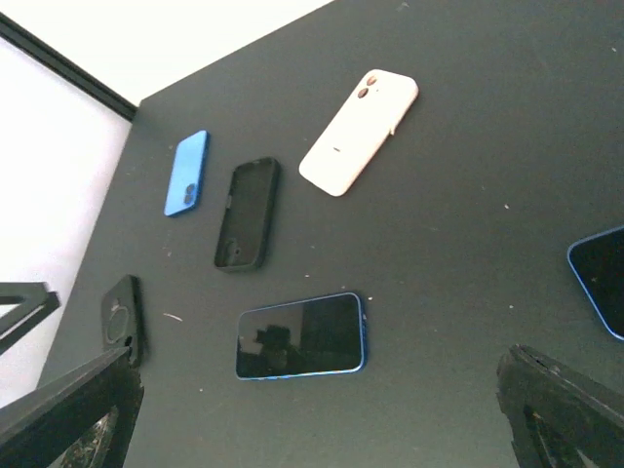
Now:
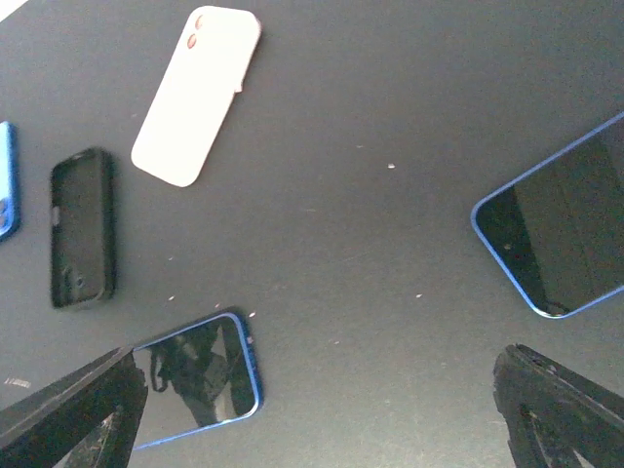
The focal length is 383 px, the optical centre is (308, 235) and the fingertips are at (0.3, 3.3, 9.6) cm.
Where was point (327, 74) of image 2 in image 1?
[466, 131]
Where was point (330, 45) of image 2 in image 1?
[473, 109]
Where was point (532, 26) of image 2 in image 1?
out of view
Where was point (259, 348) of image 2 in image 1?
[371, 324]
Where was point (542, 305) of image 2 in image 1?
[619, 331]
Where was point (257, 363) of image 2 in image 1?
[366, 334]
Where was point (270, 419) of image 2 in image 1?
[368, 378]
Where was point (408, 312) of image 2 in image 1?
[499, 317]
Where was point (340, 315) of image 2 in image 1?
[442, 310]
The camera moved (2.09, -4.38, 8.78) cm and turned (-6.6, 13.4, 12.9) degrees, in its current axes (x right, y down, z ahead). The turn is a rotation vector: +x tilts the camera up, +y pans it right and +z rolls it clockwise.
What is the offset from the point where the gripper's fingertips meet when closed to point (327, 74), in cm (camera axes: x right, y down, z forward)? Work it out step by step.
Same point in image 1: (466, 131)
Lens distortion: small, but the shift is too small to rely on once the turn is undone
Depth ≈ 27.9 cm
Right of the camera = (x - centre x) · depth / focal length = (327 - 308) · 27.9 / 383 = 1.4 cm
Down from the camera = (y - centre y) · depth / focal length = (74 - 235) · 27.9 / 383 = -11.7 cm
Offset = (right, down, depth) - fingertips = (1.4, -11.7, 27.9) - (0.3, 3.3, 9.6) = (1.1, -15.0, 18.3) cm
Between the fingers? no
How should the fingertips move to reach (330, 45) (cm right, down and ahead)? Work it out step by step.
Same point in image 1: (473, 109)
Lens distortion: small, but the shift is too small to rely on once the turn is undone
Depth ≈ 28.2 cm
Right of the camera = (x - centre x) · depth / focal length = (330 - 308) · 28.2 / 383 = 1.6 cm
Down from the camera = (y - centre y) · depth / focal length = (45 - 235) · 28.2 / 383 = -14.0 cm
Offset = (right, down, depth) - fingertips = (1.6, -14.0, 28.2) - (0.3, 3.3, 9.6) = (1.3, -17.3, 18.6) cm
Between the fingers? no
